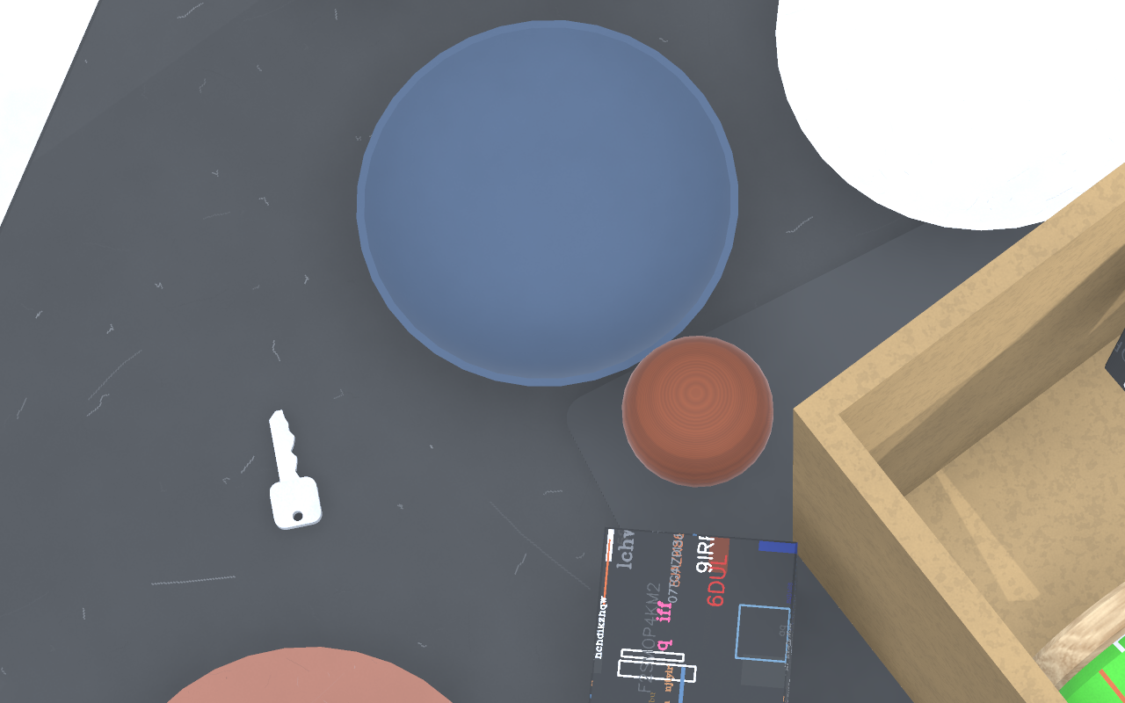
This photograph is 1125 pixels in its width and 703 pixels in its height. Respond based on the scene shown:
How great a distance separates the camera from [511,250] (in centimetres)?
146.1

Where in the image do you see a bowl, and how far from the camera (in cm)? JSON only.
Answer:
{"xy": [547, 203], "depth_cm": 146.5}

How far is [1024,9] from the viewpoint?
1.472 m

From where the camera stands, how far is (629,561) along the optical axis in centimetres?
134.8

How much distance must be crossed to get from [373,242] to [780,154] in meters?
0.163

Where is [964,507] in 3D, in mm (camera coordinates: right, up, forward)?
(151, -59, 1425)

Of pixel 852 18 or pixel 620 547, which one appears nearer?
pixel 620 547

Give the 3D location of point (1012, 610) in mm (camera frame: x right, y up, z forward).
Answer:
(168, -97, 1414)

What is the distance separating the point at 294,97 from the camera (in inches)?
58.54

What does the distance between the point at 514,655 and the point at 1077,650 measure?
8.52 inches

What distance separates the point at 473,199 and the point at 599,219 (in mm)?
50

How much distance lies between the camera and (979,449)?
143.0cm

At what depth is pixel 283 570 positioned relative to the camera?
4.720 feet

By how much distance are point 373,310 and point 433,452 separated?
6.1cm

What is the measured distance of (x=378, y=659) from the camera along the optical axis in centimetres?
140.6

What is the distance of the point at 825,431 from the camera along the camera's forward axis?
121.3 cm
